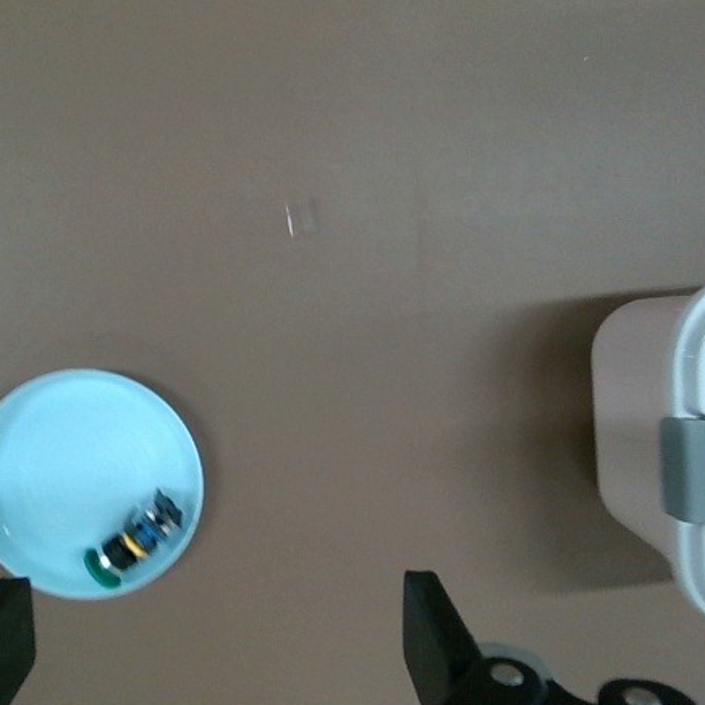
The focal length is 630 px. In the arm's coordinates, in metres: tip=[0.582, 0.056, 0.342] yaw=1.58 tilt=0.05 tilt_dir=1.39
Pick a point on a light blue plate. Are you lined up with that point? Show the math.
Light blue plate: pixel (75, 448)
Going straight down, the gripper lands at: (230, 385)
Gap right in the picture: about -0.127 m
Gap up in the picture: about -0.050 m
Picture right, in the arm's axes = (cos(yaw), sin(yaw)) = (cos(1.58), sin(1.58)) = (-0.009, 1.000)
Picture up, in the arm's axes = (-sin(yaw), cos(yaw)) = (-1.000, -0.009)
Move = gap right * picture right + gap up * picture up = -0.127 * (-0.009, 1.000) + (-0.050) * (-1.000, -0.009) = (0.051, -0.127) m
Target = tip + move = (0.582, 0.056) + (0.051, -0.127) = (0.633, -0.071) m
Distance to move = sqrt(0.051^2 + (-0.127)^2) = 0.137 m
Lined up (within 0.02 m)? 0.137 >= 0.02, so no
